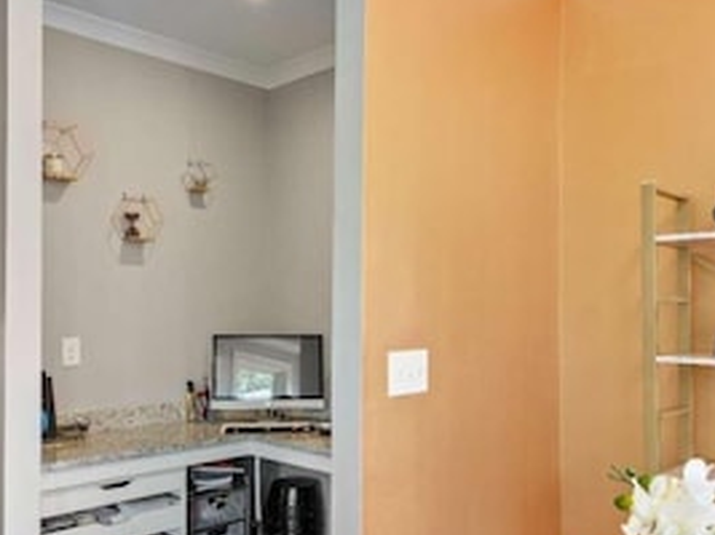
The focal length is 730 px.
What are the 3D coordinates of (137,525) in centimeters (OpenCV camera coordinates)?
(-90, 106, 290)

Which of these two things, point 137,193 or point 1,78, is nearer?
point 1,78

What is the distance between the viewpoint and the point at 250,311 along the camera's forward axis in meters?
4.10

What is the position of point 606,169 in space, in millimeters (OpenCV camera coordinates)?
(901, -345, 2738)

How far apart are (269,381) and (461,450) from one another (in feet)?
5.00

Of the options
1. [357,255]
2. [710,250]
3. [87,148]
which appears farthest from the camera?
[87,148]

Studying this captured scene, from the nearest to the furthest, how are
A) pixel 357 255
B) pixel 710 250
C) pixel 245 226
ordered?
1. pixel 357 255
2. pixel 710 250
3. pixel 245 226

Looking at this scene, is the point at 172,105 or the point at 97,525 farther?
the point at 172,105

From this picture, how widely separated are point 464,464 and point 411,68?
124 centimetres

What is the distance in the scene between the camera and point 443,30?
2340 millimetres

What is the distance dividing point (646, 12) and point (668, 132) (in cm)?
44

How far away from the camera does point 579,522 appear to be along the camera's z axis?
8.78 feet

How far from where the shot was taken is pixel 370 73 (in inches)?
82.0

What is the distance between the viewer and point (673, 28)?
262 cm

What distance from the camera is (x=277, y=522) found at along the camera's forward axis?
3.57m

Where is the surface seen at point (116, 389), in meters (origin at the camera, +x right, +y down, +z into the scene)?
(-1.17, 0.60, 3.48)

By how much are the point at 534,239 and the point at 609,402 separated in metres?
0.65

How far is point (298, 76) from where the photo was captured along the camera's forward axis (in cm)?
405

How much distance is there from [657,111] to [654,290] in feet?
2.33

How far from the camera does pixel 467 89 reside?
242 cm

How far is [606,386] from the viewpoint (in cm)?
267

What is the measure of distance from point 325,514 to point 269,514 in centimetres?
29
